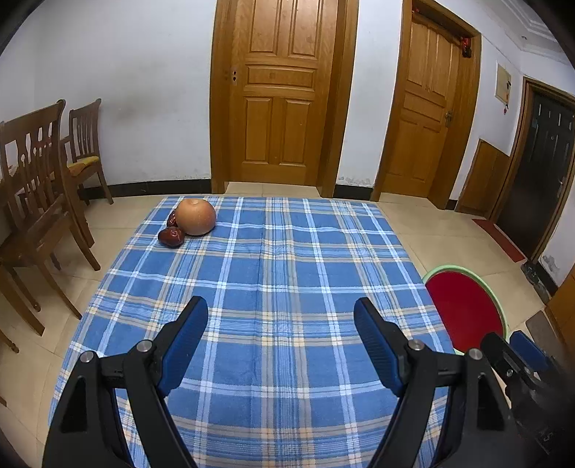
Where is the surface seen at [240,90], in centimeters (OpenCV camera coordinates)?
(-36.3, -111.7, 147.8)

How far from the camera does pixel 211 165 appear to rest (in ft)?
5.228

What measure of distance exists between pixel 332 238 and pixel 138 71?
1.782 meters

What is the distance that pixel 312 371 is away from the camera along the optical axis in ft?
0.717

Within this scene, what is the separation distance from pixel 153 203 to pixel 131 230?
14.07 inches

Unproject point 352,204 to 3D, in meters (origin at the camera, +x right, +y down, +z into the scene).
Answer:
(0.163, -0.074, 0.543)

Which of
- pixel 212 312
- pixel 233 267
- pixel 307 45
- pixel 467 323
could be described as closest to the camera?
pixel 212 312

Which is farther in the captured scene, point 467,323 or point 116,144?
point 116,144

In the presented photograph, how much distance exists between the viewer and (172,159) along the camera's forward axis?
1.524 m

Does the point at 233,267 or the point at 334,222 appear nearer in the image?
the point at 233,267

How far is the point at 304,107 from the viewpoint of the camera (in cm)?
159.0

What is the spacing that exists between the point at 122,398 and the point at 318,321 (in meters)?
0.266

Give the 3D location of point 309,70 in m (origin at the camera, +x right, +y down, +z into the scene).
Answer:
(0.175, -1.264, 1.404)

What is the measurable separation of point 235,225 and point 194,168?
139.9 centimetres

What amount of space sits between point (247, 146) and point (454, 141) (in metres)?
2.016

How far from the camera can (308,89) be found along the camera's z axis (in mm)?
1503

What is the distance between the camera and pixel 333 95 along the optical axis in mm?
1461

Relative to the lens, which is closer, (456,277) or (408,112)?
(456,277)

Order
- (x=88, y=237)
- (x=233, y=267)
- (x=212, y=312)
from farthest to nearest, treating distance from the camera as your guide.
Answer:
(x=88, y=237) → (x=233, y=267) → (x=212, y=312)

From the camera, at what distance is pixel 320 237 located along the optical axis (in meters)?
0.424

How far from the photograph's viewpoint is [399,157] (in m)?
1.876

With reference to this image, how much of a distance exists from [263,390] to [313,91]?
1.853 meters

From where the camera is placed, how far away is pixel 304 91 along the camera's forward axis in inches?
59.48
